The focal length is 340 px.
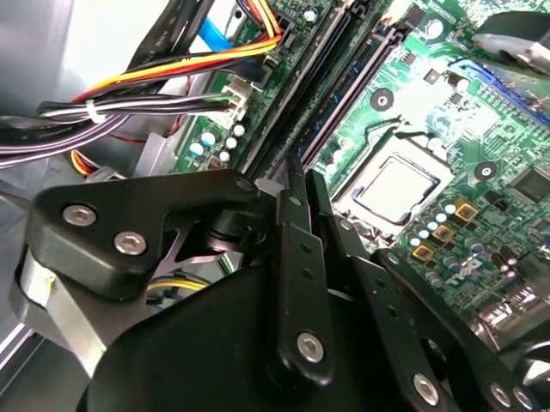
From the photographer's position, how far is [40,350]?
20.1 cm

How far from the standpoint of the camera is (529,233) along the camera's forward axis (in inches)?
8.34

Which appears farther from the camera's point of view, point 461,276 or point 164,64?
point 461,276

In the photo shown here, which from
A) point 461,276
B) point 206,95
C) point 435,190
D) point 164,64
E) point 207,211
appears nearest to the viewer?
point 207,211

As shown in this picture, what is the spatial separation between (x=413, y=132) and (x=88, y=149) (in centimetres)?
20.2

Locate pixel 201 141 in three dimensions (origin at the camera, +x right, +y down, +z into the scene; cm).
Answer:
(-4.1, -3.6, 19.3)

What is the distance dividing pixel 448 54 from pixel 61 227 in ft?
0.584

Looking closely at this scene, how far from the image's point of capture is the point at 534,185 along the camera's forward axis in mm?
195

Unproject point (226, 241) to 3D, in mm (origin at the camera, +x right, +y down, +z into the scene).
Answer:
(-16, 12, 111)

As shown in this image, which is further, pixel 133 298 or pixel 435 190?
pixel 435 190

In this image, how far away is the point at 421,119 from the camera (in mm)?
181

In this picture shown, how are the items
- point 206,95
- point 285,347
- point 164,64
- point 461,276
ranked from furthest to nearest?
point 461,276 → point 206,95 → point 164,64 → point 285,347

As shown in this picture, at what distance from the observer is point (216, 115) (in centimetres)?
15.8

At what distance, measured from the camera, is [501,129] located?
0.181 m

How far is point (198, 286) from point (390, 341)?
16.7cm

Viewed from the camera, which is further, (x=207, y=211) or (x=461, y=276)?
(x=461, y=276)

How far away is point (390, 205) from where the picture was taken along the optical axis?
8.00 inches

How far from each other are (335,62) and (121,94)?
0.100 meters

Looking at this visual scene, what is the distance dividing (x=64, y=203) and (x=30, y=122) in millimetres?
86

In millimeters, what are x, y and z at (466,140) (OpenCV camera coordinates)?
(106, -35, 185)

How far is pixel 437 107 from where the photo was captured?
17.8 centimetres

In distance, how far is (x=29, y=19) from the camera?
0.188 metres

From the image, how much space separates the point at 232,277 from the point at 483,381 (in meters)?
0.065
